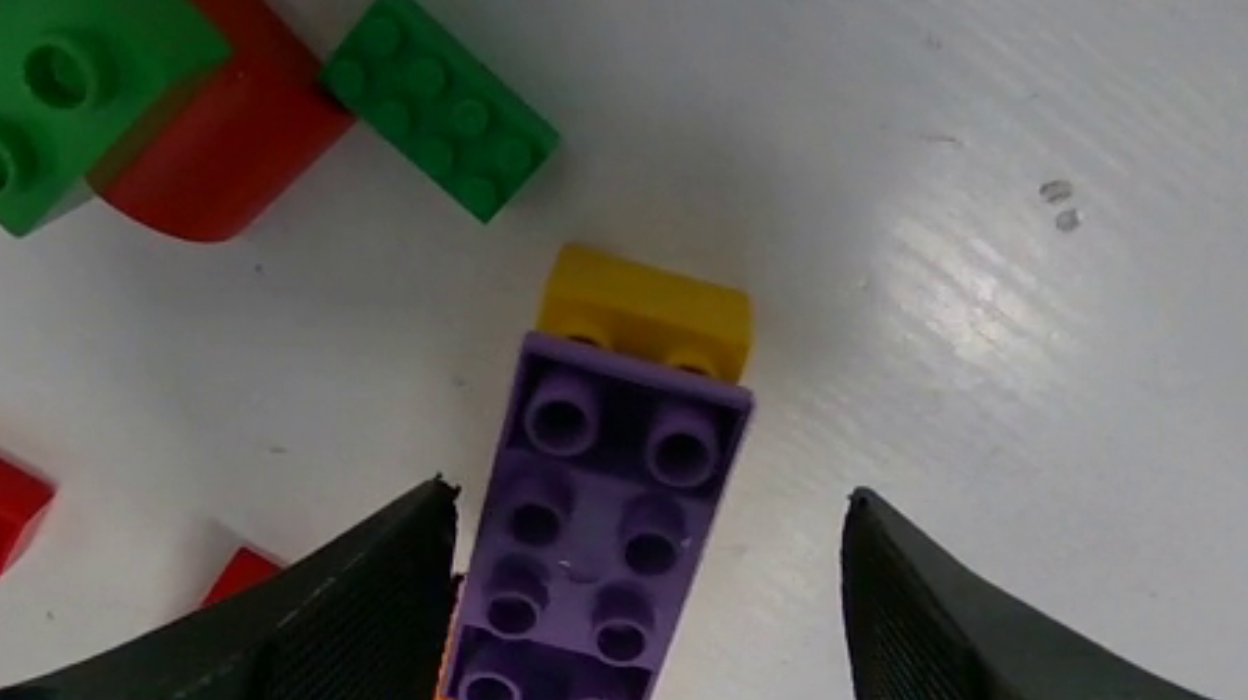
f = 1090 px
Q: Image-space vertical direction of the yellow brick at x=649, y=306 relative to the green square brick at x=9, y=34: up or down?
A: down
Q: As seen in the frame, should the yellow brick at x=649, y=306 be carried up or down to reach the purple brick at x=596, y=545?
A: down
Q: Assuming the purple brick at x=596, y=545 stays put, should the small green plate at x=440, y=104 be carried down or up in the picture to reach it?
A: down
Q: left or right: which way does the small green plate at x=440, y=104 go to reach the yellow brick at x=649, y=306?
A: right
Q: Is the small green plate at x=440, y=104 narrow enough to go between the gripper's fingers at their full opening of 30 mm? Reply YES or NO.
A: YES
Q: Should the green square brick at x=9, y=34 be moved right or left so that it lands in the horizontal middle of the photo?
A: right
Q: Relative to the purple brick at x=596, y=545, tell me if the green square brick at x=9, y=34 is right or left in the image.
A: left
